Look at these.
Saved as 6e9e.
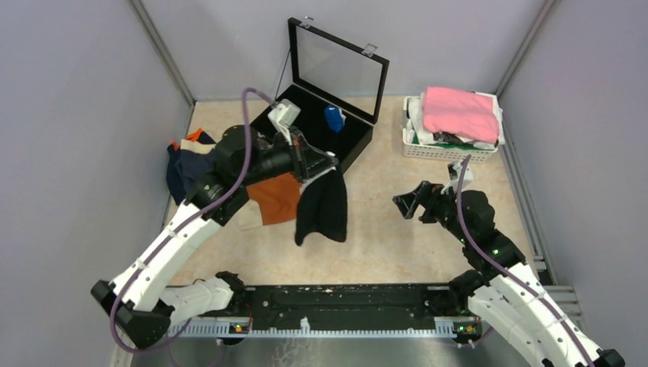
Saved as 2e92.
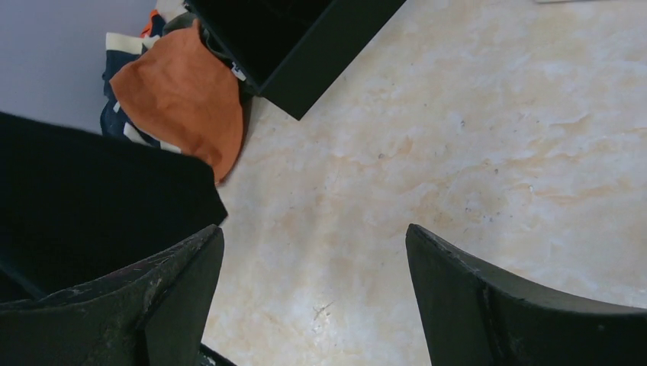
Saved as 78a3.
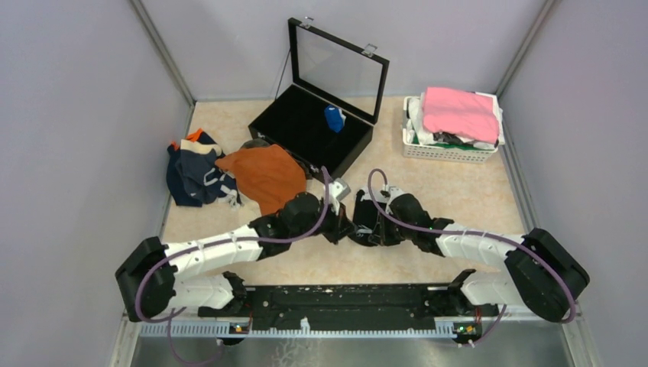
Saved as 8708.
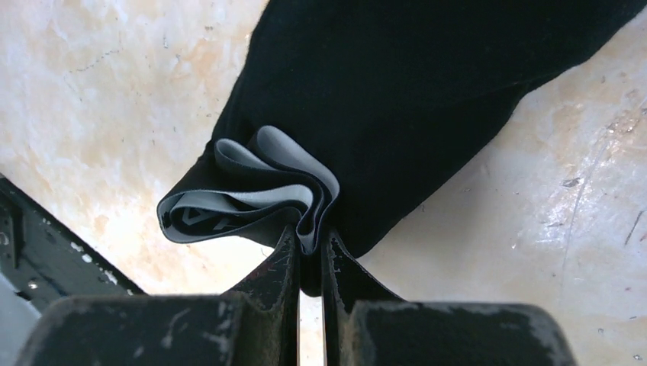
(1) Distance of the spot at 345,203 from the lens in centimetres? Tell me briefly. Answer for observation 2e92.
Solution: Somewhere near 35.8 cm.
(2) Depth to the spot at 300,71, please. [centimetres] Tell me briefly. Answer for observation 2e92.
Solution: Estimated at 37.1 cm.
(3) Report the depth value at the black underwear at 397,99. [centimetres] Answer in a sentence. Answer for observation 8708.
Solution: I'd say 11.8 cm.
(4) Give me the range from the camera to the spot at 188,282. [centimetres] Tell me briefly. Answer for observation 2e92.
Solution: Around 10.7 cm.
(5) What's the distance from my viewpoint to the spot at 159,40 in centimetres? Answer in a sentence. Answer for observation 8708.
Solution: The depth is 17.9 cm.
